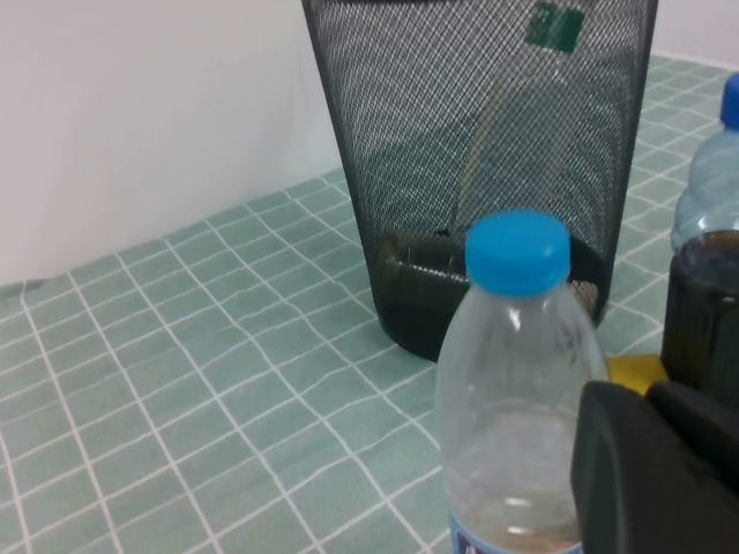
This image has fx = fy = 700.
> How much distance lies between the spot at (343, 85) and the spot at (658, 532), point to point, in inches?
15.0
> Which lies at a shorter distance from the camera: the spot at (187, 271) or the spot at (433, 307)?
spot at (433, 307)
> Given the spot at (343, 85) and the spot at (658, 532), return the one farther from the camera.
spot at (343, 85)
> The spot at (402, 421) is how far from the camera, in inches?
17.9
